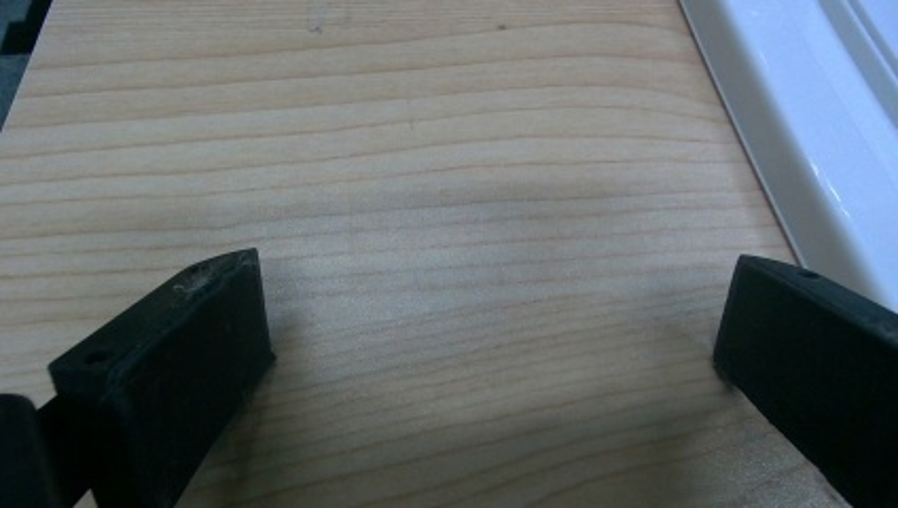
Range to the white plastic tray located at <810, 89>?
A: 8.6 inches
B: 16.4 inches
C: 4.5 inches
C
